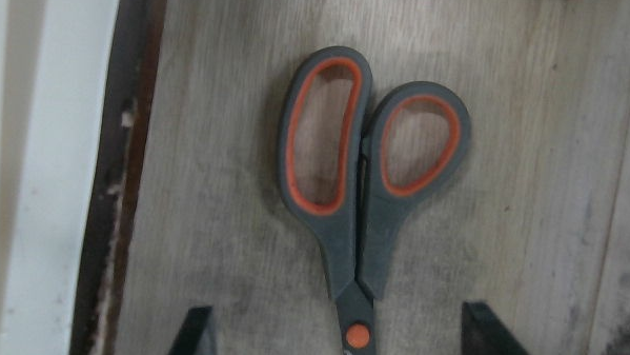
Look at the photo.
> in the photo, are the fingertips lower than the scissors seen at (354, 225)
yes
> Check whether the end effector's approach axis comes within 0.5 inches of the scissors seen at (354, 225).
no
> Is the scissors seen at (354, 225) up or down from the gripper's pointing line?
up
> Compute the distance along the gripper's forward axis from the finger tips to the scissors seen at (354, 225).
about 0.045 meters
